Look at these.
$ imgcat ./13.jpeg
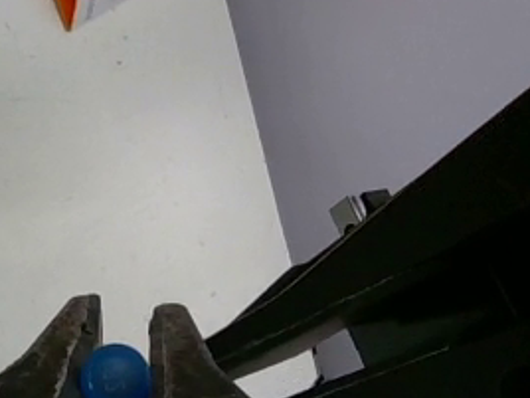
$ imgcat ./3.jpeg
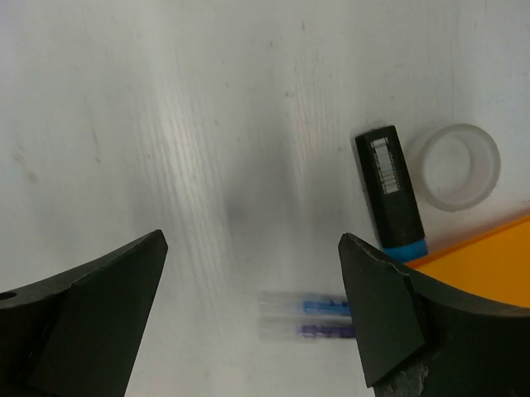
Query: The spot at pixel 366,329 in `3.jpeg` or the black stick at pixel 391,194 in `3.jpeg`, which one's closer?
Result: The spot at pixel 366,329 in `3.jpeg`
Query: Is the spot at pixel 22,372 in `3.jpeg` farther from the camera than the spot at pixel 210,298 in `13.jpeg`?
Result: No
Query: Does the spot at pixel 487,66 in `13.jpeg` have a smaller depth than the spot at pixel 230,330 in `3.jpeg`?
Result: No
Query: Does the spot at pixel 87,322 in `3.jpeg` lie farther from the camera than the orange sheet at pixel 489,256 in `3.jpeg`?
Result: No
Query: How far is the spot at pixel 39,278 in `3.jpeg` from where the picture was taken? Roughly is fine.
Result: 229 millimeters
